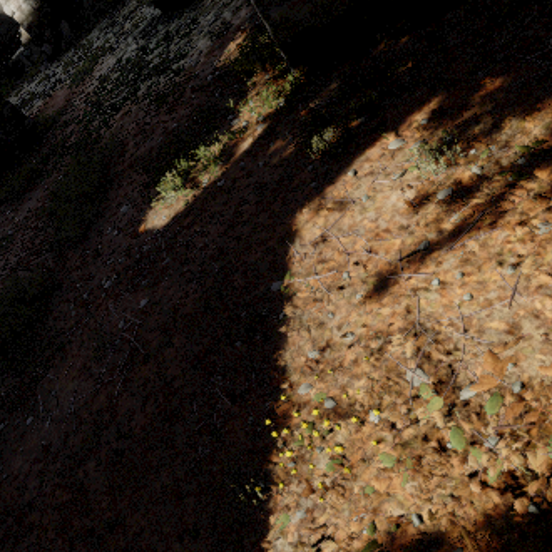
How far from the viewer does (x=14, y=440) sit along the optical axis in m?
4.40

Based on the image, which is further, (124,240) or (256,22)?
(256,22)

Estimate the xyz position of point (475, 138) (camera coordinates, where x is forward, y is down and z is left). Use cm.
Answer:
(375, -84, -123)

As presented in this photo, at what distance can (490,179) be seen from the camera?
348 cm

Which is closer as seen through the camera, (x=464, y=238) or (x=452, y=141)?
(x=464, y=238)

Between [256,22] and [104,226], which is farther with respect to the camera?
[256,22]

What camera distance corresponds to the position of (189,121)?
22.3ft

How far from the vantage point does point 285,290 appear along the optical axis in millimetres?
3806

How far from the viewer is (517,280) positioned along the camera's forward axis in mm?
2912

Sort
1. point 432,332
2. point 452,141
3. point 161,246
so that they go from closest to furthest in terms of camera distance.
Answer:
point 432,332 < point 452,141 < point 161,246

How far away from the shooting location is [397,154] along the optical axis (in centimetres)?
413

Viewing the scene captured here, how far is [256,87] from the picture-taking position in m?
6.28

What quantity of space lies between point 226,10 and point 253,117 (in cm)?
385

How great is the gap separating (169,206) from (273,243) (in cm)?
177

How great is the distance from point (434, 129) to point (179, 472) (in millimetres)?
2926

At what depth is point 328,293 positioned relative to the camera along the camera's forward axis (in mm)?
3519

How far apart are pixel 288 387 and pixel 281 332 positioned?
0.46 meters

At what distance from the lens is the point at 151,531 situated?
300cm

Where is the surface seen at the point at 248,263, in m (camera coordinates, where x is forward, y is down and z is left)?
(4.24, -0.08, 0.24)

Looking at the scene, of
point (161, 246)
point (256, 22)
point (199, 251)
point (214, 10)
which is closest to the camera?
point (199, 251)

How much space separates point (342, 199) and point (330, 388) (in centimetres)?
160

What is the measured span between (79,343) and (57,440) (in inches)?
41.8

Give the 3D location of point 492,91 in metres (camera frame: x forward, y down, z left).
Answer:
(4.02, -1.20, -1.41)
